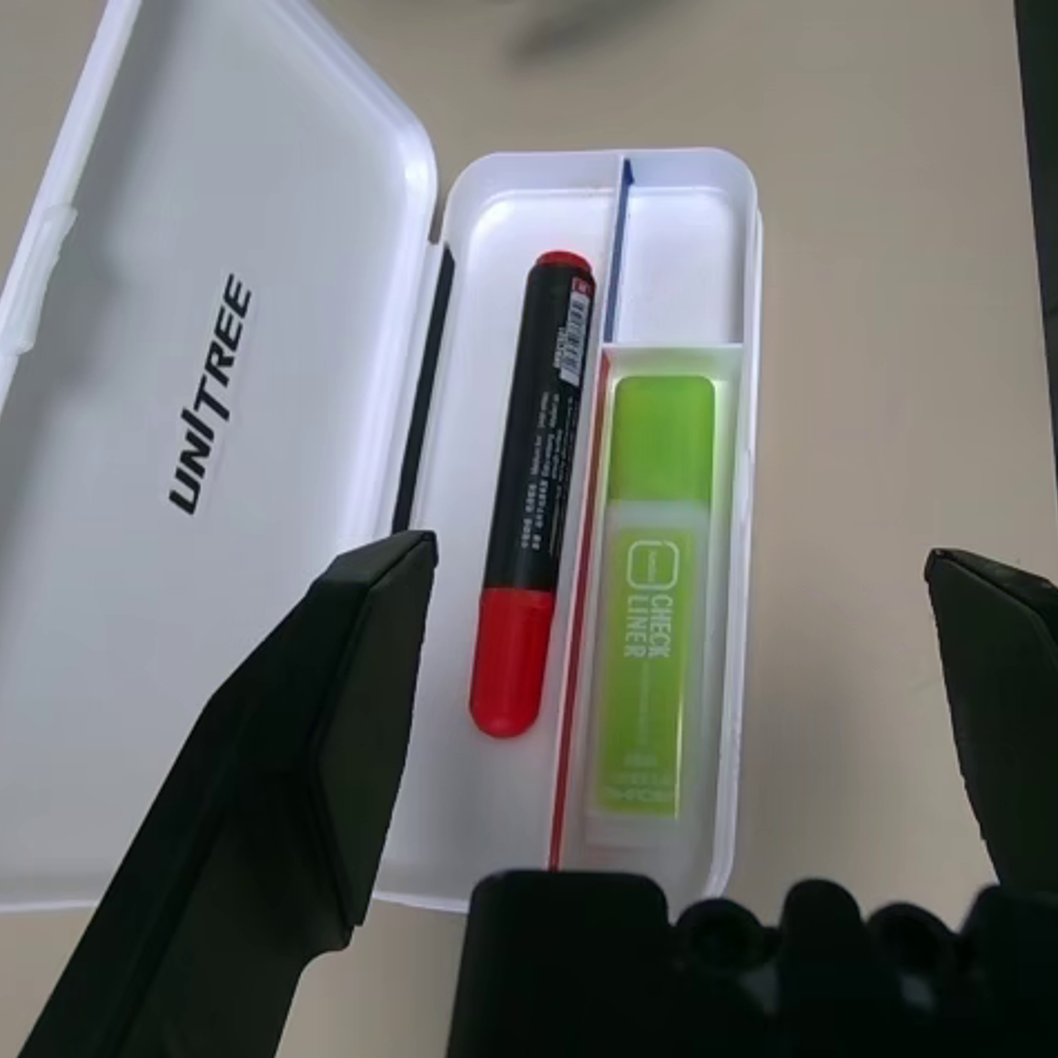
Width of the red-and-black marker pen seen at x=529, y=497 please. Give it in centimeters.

About 1.6 cm.

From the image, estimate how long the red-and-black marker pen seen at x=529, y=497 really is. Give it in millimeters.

About 125 mm.

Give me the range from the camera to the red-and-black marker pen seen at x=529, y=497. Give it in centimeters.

About 20.9 cm.

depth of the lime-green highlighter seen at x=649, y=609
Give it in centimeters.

About 19.9 cm.

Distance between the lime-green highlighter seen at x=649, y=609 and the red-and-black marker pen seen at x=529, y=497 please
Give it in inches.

About 1.5 in.

